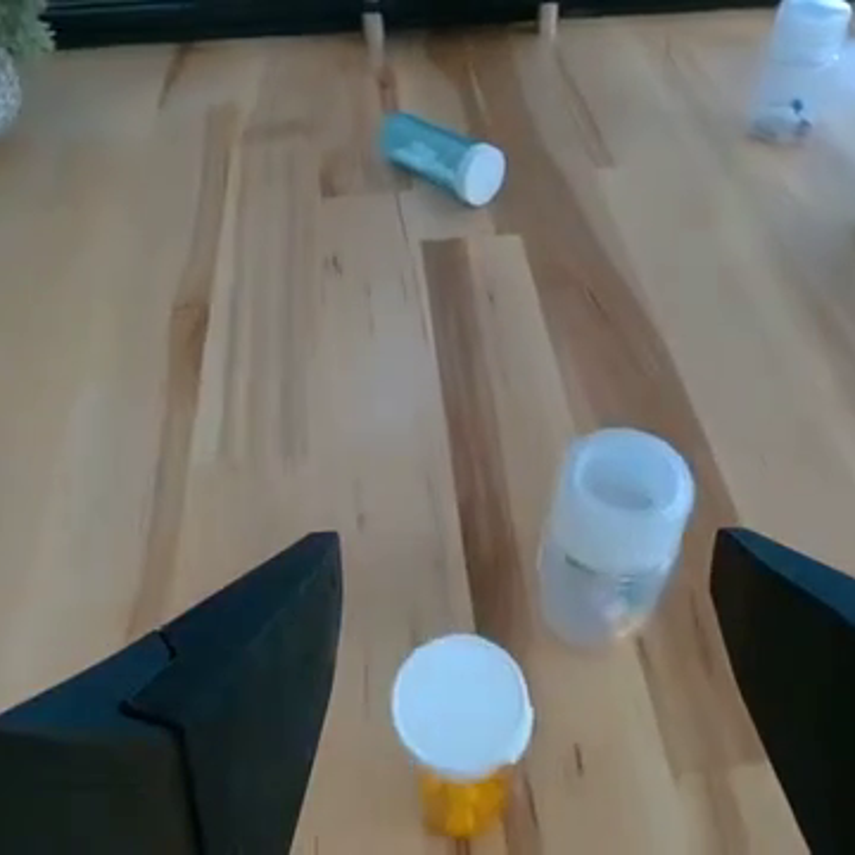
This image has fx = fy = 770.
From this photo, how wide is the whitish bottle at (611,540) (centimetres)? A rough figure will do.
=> Around 3 centimetres.
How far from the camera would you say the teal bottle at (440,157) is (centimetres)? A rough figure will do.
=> Around 35 centimetres.
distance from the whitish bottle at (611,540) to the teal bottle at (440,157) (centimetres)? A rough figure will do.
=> Around 24 centimetres.
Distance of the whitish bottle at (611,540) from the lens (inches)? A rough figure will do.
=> Around 7 inches.
